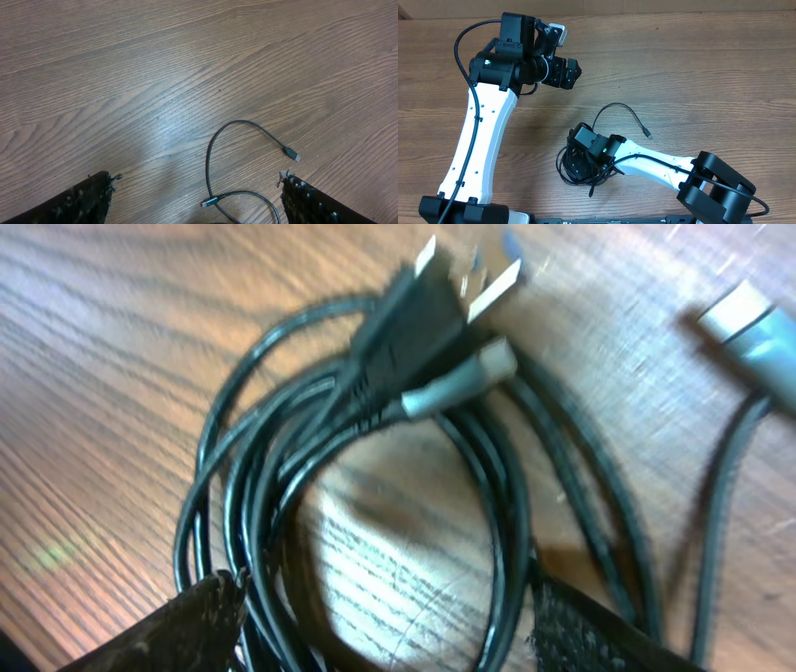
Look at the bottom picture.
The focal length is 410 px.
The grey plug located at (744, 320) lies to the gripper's right.
